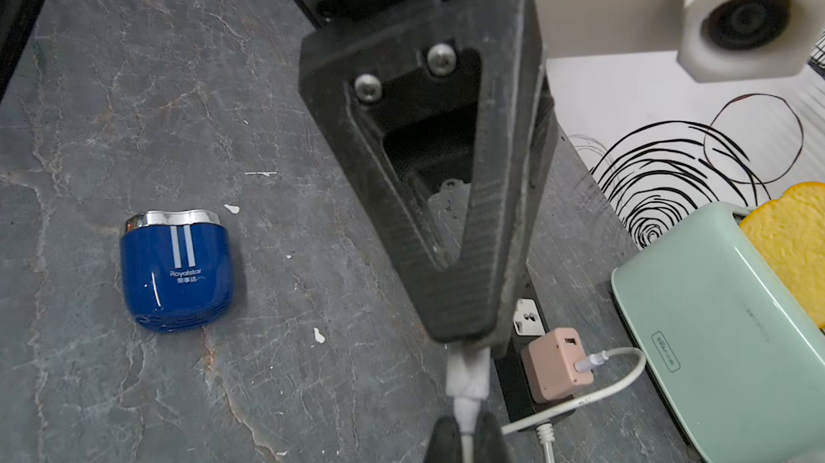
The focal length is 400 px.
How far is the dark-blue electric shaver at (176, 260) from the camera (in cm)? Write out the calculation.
Physical size ≈ 6.7 cm
Edge pixels: (173, 211), (181, 329)
Apparent size = sqrt((181 - 173)^2 + (329 - 211)^2) = 118 px
Distance from the camera = focal length * physical size / apparent size = 400 * 6.7 / 118 = 22.7 cm
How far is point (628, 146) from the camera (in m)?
0.696
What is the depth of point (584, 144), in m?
0.766
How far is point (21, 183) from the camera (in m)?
0.244
